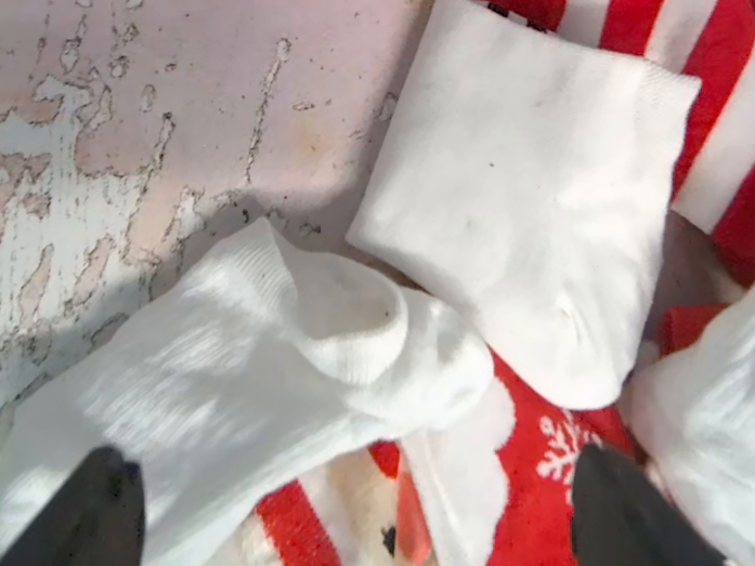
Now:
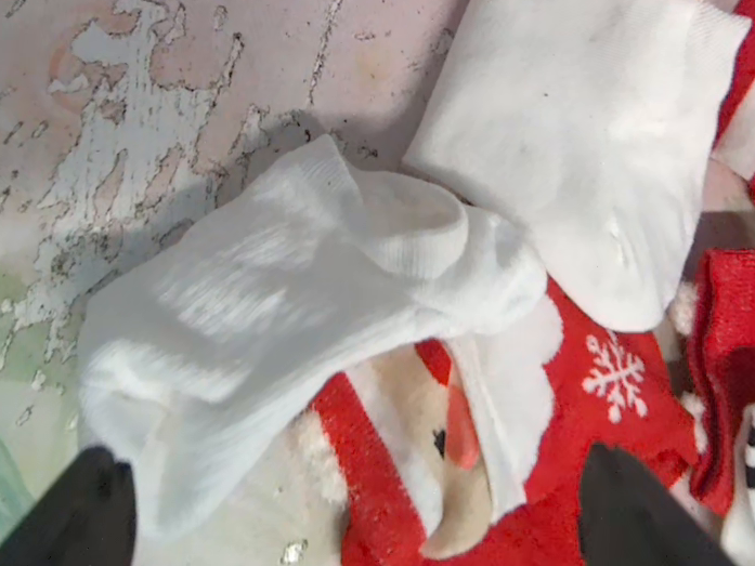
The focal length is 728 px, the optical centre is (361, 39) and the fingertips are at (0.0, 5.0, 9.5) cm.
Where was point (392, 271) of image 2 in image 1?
[328, 375]
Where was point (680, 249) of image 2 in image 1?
[639, 312]
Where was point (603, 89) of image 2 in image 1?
[551, 157]
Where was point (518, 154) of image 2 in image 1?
[464, 228]
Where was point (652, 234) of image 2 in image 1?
[607, 304]
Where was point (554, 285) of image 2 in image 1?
[504, 367]
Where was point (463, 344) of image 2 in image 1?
[411, 438]
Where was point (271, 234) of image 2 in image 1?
[202, 335]
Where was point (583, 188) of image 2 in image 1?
[531, 264]
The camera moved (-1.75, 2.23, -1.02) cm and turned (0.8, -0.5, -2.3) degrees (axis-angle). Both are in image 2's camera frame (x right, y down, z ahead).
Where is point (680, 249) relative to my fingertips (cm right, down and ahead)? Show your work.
Match in image 1: (639, 312)
Lens distortion: small
With the camera's turn undone = (639, 312) rotated by (-0.8, 0.5, 2.3) degrees = (636, 336)
Shift in y = 336 - 249 = 87 px
Pixels from centre = 336 - 39 = 297 px
Depth = (focal length * move down - pixels from centre * move ahead) / shift = (728 * 2.23 - 297 * (-1.02)) / 87 = (1623.44 - (-302.94)) / 87 = 1926.38 / 87 = 22.1 cm
Right of the camera ≈ 9.7 cm
Down from the camera ≈ 6.0 cm
From the fingertips = (right, down, depth) - fingertips = (9.7, 6.0, 22.1) - (0.0, 5.0, 9.5) = (9.7, 1.0, 12.6) cm
Would the fingertips close on that exact spot? no
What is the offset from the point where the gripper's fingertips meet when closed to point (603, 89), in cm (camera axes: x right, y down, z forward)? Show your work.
Match in image 1: (551, 157)
Lens distortion: small
With the camera's turn undone = (551, 157) rotated by (-0.8, 0.5, 2.3) degrees = (553, 175)
Shift in y = 175 - 89 = 86 px
Pixels from centre = 175 - 39 = 136 px
Depth = (focal length * move down - pixels from centre * move ahead) / shift = (728 * 2.23 - 136 * (-1.02)) / 86 = (1623.44 - (-138.72)) / 86 = 1762.16 / 86 = 20.5 cm
Right of the camera = (x - centre x) * depth / focal length = (603 - 361) * 20.5 / 728 = 6.8 cm
Down from the camera = (y - centre y) * depth / focal length = (89 - 39) * 20.5 / 728 = 1.4 cm
From the fingertips = (right, down, depth) - fingertips = (6.8, 1.4, 20.5) - (0.0, 5.0, 9.5) = (6.8, -3.6, 11.0) cm
Would the fingertips close on that exact spot? no
